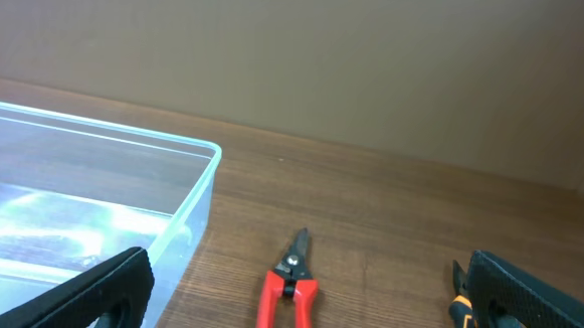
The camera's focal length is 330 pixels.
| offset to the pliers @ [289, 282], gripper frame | left 2.1cm; down 17.3cm; forward 15.4cm |
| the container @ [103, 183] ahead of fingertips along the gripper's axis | 23.6cm |
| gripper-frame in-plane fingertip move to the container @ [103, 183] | left 23.3cm; down 11.7cm |
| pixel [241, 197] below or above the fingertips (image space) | above |
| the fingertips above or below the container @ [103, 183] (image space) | below |
